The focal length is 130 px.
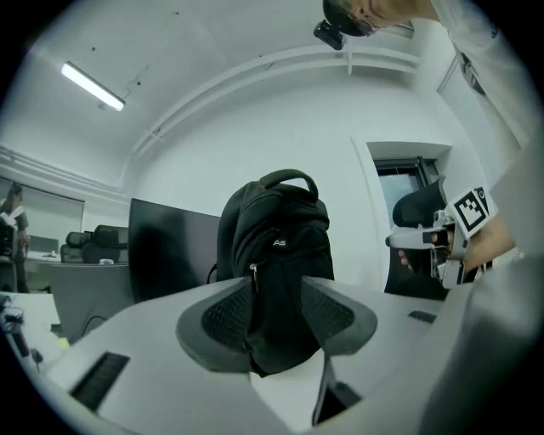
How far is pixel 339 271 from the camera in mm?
780

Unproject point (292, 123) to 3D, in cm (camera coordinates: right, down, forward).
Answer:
(18.2, -89.9, 107.8)

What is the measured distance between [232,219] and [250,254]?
83 mm

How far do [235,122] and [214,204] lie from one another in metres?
1.030

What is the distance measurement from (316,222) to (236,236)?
184 millimetres

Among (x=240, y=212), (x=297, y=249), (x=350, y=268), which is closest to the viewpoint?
(x=240, y=212)

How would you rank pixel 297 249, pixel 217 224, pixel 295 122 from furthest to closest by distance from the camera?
pixel 295 122 → pixel 217 224 → pixel 297 249

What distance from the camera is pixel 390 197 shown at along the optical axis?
970 millimetres

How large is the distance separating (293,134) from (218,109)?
138.4cm

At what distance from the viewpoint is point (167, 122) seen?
133.0 centimetres

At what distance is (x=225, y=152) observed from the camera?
1260 millimetres

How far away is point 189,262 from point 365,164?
121.7cm

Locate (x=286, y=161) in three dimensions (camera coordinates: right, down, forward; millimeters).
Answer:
(108, -458, 1026)

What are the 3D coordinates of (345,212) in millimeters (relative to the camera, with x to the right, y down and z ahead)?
(500, -24, 830)

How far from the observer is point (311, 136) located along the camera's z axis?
3.278 feet

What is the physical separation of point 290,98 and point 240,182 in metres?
1.153

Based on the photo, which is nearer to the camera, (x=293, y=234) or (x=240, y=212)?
(x=240, y=212)

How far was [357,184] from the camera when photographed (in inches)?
32.65

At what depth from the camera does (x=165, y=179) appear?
1567mm

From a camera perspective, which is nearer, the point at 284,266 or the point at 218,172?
the point at 284,266

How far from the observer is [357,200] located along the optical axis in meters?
0.816

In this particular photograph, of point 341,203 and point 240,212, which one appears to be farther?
point 341,203

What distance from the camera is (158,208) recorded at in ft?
1.125
